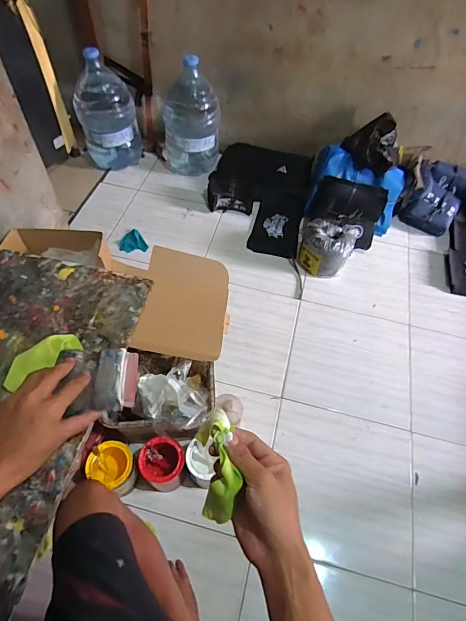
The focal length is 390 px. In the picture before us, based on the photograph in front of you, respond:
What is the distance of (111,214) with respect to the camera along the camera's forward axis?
1604 millimetres

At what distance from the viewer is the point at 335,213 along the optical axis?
1.47 metres

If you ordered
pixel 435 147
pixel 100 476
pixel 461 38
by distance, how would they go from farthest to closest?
pixel 435 147 → pixel 461 38 → pixel 100 476

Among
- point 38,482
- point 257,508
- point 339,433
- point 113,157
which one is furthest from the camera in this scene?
point 113,157

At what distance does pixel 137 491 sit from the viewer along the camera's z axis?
1.03 meters

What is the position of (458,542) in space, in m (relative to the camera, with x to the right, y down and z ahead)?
(0.581, 0.600, 0.995)

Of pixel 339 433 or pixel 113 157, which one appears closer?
pixel 339 433

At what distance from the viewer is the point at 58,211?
1.22m

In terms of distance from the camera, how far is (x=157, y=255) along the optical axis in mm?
1146

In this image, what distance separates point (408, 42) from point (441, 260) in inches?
30.44

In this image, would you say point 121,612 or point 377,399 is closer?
point 121,612

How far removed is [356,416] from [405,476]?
198 millimetres

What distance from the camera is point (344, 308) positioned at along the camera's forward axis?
1.40 metres

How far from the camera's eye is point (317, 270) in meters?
1.42

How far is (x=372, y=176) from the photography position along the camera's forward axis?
1530 mm

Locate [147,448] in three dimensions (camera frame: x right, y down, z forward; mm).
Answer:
(-216, 345, 968)

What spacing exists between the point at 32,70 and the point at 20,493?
1.51 metres

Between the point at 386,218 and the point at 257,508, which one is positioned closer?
the point at 257,508

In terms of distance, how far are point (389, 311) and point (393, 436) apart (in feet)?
1.50

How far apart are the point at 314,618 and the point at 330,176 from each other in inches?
56.50

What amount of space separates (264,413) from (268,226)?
30.36 inches

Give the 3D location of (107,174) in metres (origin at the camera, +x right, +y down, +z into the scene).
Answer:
(-0.559, -0.610, 1.723)

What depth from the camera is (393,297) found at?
4.655 feet
